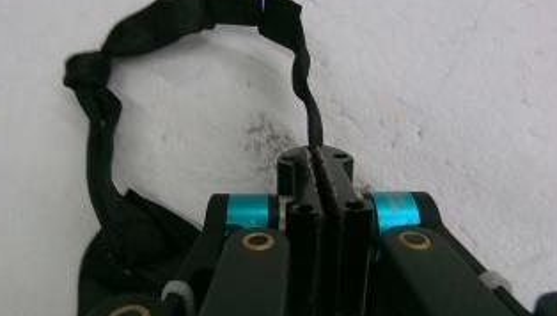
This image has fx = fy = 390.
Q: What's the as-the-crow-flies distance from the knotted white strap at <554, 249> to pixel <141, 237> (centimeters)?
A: No knotted white strap in this image
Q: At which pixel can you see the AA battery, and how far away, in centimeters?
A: No AA battery in view
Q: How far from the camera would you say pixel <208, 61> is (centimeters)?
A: ~14.0 cm
